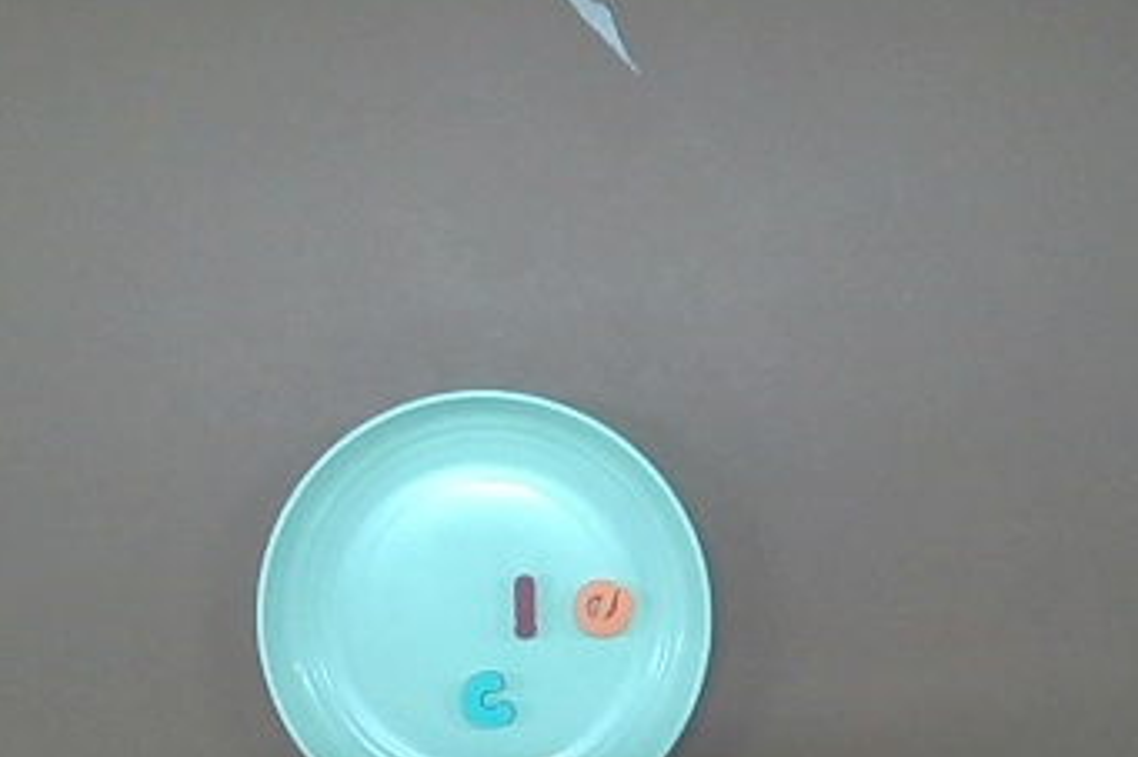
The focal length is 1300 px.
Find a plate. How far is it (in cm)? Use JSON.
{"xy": [482, 585], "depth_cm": 57.7}
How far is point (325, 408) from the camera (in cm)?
58.0
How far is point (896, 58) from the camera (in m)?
0.566
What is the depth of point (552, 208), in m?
0.573
